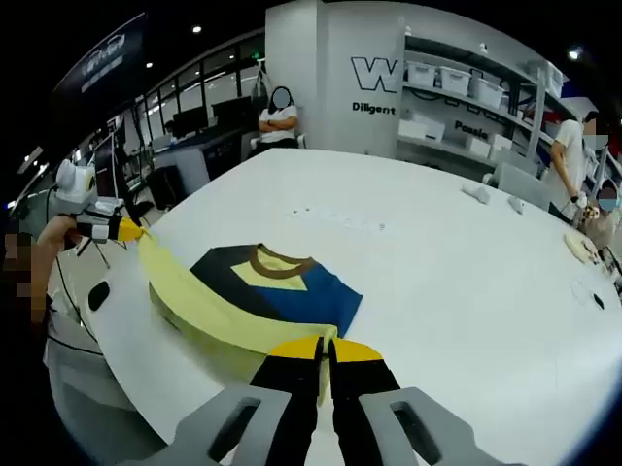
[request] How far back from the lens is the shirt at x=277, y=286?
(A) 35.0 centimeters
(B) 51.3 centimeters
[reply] A
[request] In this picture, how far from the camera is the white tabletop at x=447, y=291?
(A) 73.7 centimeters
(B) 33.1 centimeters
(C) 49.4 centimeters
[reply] B
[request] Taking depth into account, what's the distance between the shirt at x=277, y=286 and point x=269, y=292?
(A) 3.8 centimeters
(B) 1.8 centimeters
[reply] B
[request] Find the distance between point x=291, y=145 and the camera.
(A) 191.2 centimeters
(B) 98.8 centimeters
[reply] A
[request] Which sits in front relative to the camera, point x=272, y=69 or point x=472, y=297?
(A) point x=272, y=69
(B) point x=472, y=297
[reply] B
